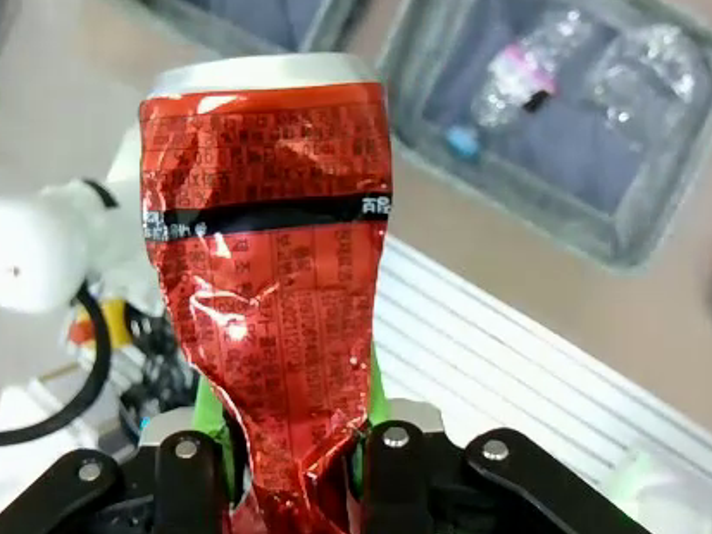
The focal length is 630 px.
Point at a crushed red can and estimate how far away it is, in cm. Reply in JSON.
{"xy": [268, 157], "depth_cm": 10.4}
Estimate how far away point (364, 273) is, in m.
0.109
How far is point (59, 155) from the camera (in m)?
2.031
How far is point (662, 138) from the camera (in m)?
0.490
